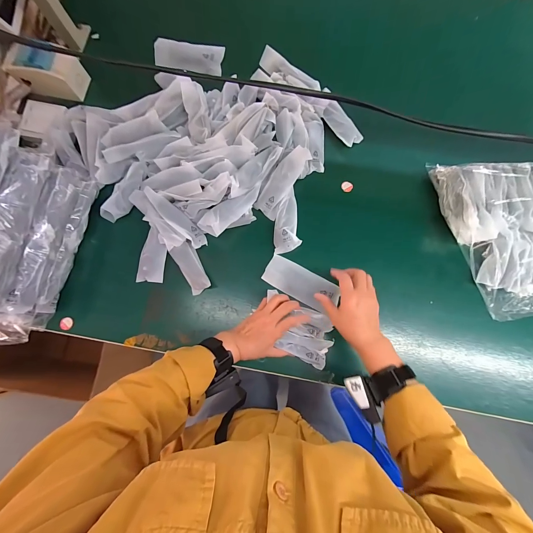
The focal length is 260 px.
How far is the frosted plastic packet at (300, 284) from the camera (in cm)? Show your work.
Endpoints: (267, 266), (337, 304)
Real span ≈ 15.8 cm
Span in the image = √((337 - 267)² + (304 - 266)²) = 80 px
Distance = focal length · real span / span in the image = 260 · 15.8 / 80 = 51.4 cm
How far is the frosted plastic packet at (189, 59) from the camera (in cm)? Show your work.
Endpoints: (154, 52), (222, 61)
Real span ≈ 16.3 cm
Span in the image = √((222 - 154)² + (61 - 52)²) = 69 px
Distance = focal length · real span / span in the image = 260 · 16.3 / 69 = 61.4 cm
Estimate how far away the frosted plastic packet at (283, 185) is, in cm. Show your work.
Endpoints: (303, 147), (263, 213)
Real span ≈ 15.9 cm
Span in the image = √((303 - 263)² + (213 - 147)²) = 77 px
Distance = focal length · real span / span in the image = 260 · 15.9 / 77 = 53.7 cm
